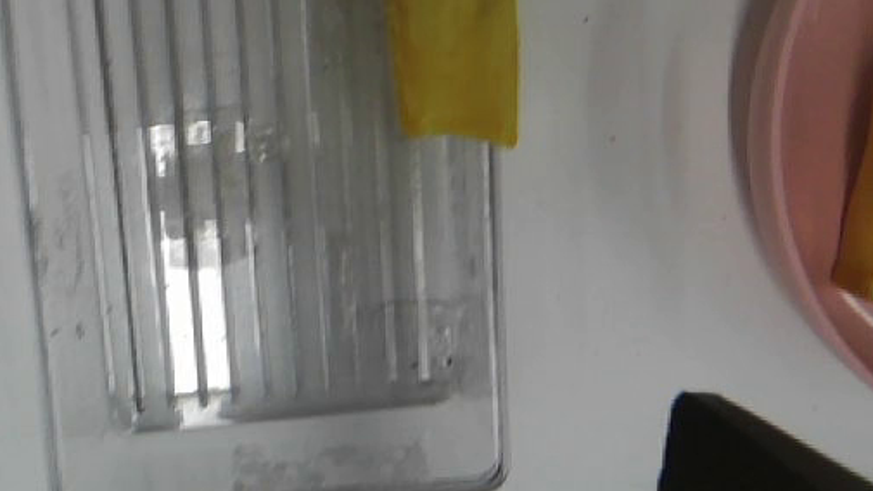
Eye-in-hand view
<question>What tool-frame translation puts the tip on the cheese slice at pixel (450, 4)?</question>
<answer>right 0.039m, up 0.047m, forward 0.153m</answer>
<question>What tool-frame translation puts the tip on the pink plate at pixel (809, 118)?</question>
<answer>right 0.163m, up 0.008m, forward 0.174m</answer>
